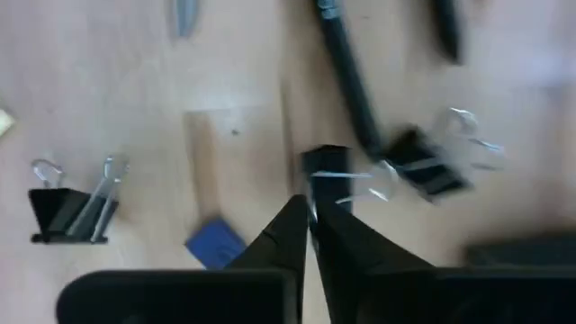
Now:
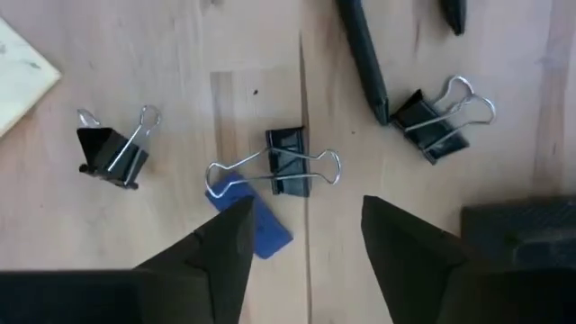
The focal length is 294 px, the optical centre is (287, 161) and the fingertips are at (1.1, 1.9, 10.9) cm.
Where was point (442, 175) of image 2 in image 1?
[443, 213]
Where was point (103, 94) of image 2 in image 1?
[63, 140]
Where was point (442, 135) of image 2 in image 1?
[440, 173]
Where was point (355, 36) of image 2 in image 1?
[343, 75]
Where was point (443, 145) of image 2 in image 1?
[440, 182]
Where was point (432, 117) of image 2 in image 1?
[429, 155]
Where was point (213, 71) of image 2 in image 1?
[188, 111]
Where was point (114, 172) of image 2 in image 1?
[79, 232]
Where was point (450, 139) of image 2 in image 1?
[448, 176]
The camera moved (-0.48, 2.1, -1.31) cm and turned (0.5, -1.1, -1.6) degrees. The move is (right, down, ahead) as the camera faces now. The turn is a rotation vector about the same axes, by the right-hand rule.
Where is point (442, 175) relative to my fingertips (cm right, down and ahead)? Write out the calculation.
In image 1: (443, 213)
Lens distortion: small
Without the rotation = (443, 213) rotated by (-0.5, 1.1, 1.6) degrees = (449, 221)
Disparity in y = 221 - 175 = 46 px
Pixels from centre = 221 - 161 = 60 px
Depth = (focal length * move down - pixels from centre * move ahead) / disparity = (294 * 2.1 - 60 * (-1.31)) / 46 = (617.4 - (-78.6)) / 46 = 696 / 46 = 15.1 cm
Right of the camera = (x - centre x) * depth / focal length = (442 - 287) * 15.1 / 294 = 8.0 cm
Down from the camera = (y - centre y) * depth / focal length = (175 - 161) * 15.1 / 294 = 0.7 cm
From the fingertips = (right, down, depth) - fingertips = (8.0, 0.7, 15.1) - (1.1, 1.9, 10.9) = (6.9, -1.2, 4.2) cm
Is that point where the fingertips would close? no
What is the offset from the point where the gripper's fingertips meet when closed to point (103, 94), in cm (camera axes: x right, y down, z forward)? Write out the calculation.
In image 1: (63, 140)
Lens distortion: small
Without the rotation = (63, 140) rotated by (-0.5, 1.1, 1.6) degrees = (73, 137)
Disparity in y = 137 - 94 = 43 px
Pixels from centre = 137 - 161 = -24 px
Depth = (focal length * move down - pixels from centre * move ahead) / disparity = (294 * 2.1 - (-24) * (-1.31)) / 43 = (617.4 - 31.44) / 43 = 585.96 / 43 = 13.6 cm
Right of the camera = (x - centre x) * depth / focal length = (103 - 287) * 13.6 / 294 = -8.5 cm
Down from the camera = (y - centre y) * depth / focal length = (94 - 161) * 13.6 / 294 = -3.1 cm
From the fingertips = (right, down, depth) - fingertips = (-8.5, -3.1, 13.6) - (1.1, 1.9, 10.9) = (-9.6, -5.0, 2.7) cm
Is that point where the fingertips would close? no
